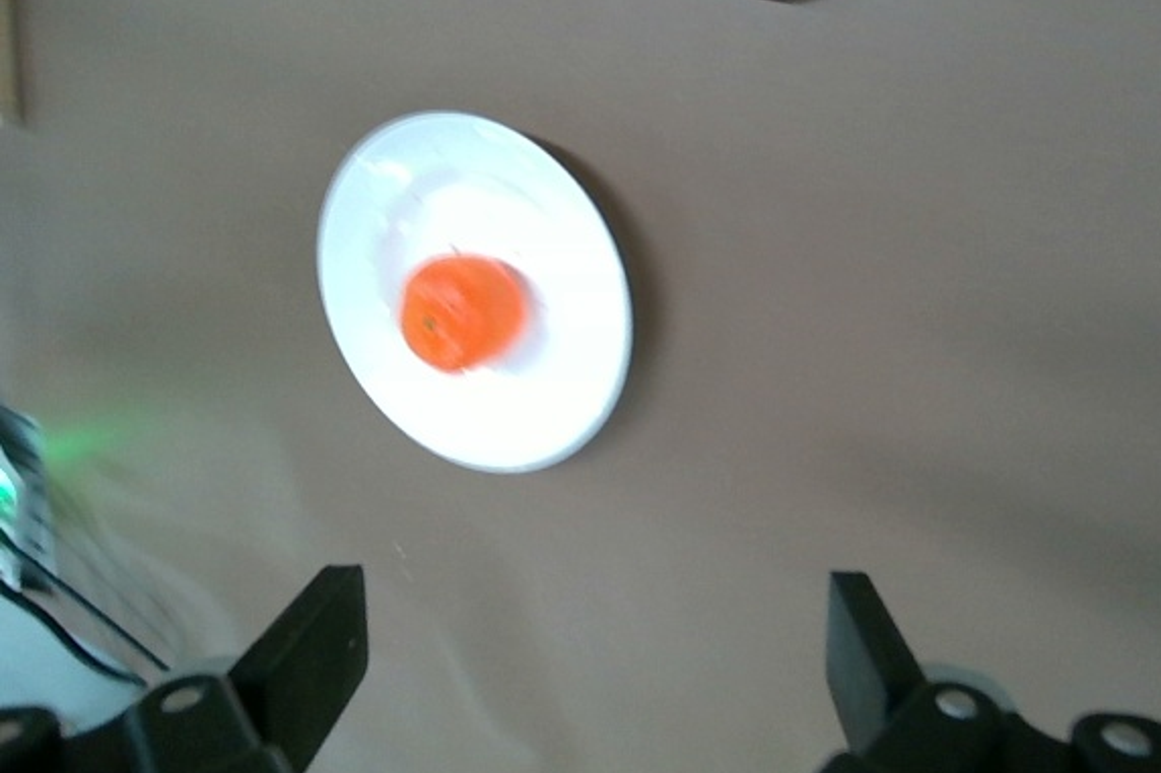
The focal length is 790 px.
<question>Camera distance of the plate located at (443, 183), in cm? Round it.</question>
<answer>About 49 centimeters</answer>
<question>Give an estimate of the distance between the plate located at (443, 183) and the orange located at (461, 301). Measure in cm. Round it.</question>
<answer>About 9 centimeters</answer>
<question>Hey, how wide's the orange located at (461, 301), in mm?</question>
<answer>About 74 millimeters</answer>
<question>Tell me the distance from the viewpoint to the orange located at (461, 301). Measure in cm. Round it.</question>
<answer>About 45 centimeters</answer>
